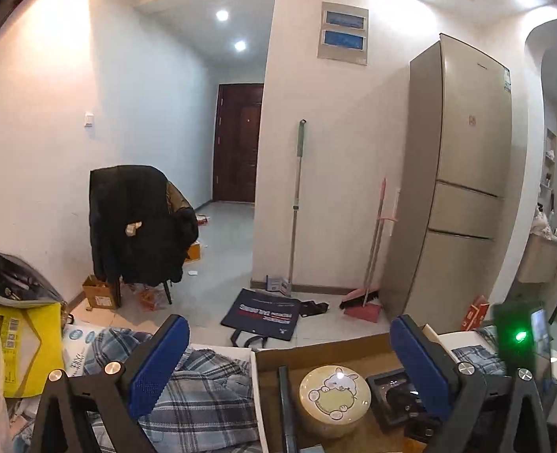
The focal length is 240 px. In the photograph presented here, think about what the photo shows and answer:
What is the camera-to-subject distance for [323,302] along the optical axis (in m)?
1.621

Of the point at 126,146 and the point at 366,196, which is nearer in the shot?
the point at 366,196

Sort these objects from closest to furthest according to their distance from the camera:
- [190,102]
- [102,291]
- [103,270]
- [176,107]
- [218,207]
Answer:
[103,270]
[102,291]
[176,107]
[190,102]
[218,207]

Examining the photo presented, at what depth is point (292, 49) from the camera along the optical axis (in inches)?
50.05

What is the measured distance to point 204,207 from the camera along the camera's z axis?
12.822 ft

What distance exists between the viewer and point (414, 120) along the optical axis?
121.6cm

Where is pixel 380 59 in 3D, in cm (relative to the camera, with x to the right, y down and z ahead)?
(65.4, -113.0, 122.3)

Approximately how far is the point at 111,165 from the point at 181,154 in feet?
4.558

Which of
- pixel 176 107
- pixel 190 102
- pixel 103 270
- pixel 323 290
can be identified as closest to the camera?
pixel 103 270

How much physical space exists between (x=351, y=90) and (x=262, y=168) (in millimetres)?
771

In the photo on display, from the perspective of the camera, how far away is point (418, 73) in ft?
3.529

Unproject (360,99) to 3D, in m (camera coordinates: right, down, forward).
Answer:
(0.509, -0.821, 1.330)

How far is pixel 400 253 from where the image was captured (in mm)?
1367

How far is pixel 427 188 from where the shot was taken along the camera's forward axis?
42.21 inches

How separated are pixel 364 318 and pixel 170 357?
1.584 metres

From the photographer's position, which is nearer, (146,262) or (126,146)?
(146,262)

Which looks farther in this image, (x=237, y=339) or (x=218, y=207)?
(x=218, y=207)

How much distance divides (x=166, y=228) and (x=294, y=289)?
100.3 centimetres

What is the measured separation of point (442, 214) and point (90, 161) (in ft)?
7.530

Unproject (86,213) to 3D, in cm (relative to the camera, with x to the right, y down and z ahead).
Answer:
(-143.3, -13.3, 138.3)

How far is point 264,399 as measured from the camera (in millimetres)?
208

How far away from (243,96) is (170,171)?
6.699ft

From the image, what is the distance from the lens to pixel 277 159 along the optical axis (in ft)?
4.896
